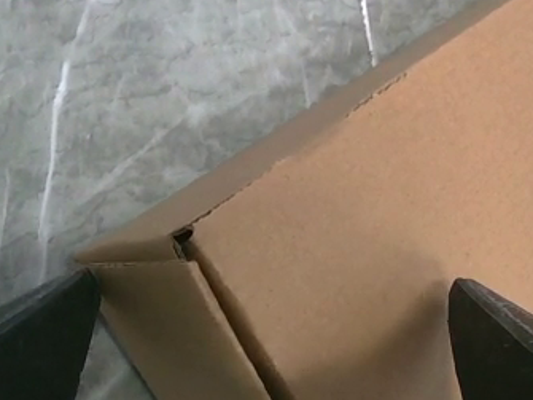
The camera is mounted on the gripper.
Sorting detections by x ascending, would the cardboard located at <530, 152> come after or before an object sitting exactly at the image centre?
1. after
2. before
1.

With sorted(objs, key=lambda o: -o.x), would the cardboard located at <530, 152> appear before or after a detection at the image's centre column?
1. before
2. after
1.

